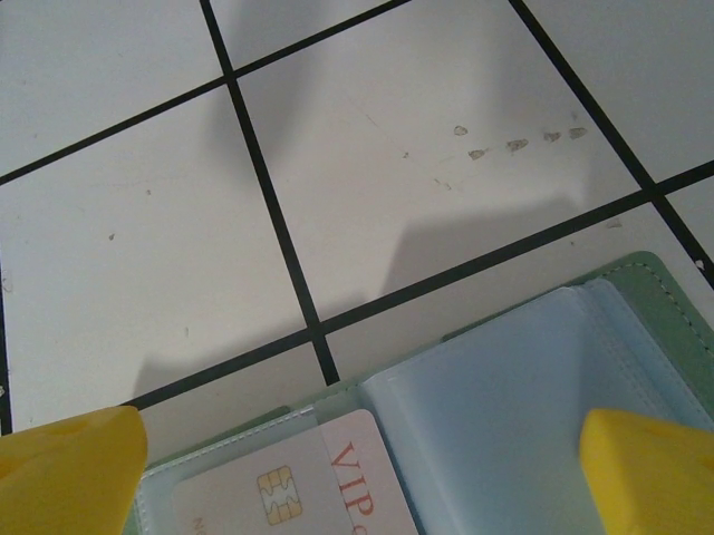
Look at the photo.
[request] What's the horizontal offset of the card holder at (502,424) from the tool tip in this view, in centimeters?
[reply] 3.3 centimeters right
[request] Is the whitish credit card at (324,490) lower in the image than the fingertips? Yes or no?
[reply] yes
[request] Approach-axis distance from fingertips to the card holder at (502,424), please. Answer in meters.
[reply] about 0.006 meters
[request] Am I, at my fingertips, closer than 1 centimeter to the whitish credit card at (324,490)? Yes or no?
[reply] no
